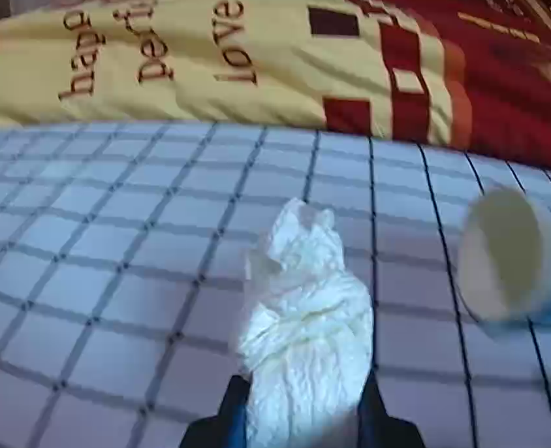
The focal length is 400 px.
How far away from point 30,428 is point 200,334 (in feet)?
0.30

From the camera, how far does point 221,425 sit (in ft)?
0.27

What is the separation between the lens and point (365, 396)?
97 millimetres

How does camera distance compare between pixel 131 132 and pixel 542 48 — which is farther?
pixel 542 48

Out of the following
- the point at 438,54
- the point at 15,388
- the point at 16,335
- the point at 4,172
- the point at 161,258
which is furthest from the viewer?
the point at 438,54

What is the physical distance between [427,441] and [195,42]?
380mm

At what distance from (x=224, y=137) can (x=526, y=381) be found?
28.7 cm

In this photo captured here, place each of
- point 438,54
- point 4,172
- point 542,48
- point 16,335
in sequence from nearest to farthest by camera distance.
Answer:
point 16,335
point 4,172
point 438,54
point 542,48

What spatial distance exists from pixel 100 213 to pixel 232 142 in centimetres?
12.9

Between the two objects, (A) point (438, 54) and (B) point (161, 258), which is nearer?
(B) point (161, 258)

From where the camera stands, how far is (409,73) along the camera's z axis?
34.7 centimetres

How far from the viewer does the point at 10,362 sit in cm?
15.5

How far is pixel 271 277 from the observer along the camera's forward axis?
0.393 feet

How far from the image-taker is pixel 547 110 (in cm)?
33.3

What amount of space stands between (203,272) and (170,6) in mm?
307

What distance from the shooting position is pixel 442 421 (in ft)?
0.46

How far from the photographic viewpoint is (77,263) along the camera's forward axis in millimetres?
211

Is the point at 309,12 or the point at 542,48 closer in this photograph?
the point at 309,12

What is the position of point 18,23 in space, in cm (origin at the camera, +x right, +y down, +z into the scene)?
(-34.1, -28.2, 40.2)

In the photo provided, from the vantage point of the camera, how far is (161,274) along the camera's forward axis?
0.21 m

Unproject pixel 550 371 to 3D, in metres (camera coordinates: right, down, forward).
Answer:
(0.139, 0.070, 0.155)

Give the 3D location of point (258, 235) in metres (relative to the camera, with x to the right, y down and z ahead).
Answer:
(-0.010, 0.007, 0.234)

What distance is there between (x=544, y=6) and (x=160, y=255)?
4.557 ft
